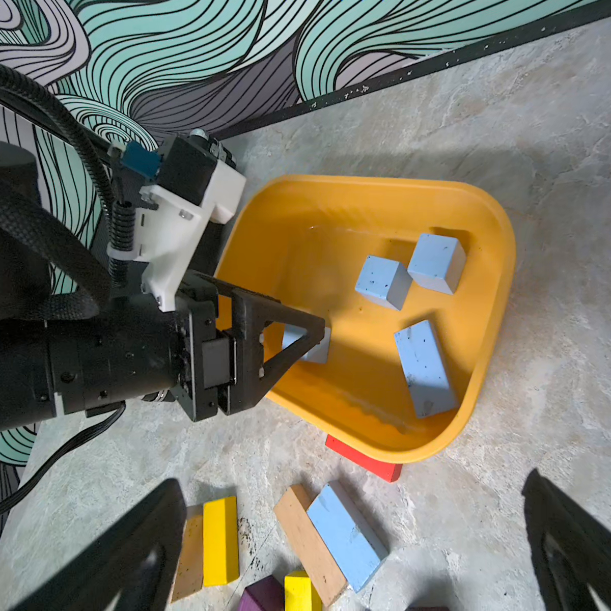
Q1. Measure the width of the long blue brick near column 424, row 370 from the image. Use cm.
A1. 3 centimeters

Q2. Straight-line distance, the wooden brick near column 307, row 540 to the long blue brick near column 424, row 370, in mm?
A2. 148 millimeters

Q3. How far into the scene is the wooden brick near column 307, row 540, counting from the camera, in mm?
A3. 255 millimeters

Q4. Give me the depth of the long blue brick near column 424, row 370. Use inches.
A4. 9 inches

